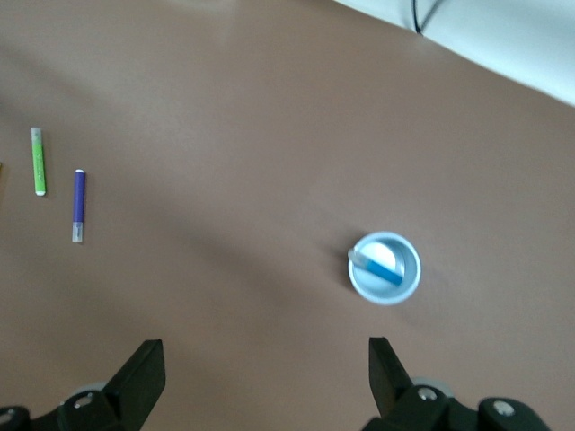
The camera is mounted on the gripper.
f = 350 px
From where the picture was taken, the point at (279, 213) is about 566 millimetres away.
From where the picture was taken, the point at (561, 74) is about 517 millimetres away.
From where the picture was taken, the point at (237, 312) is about 560 millimetres away.
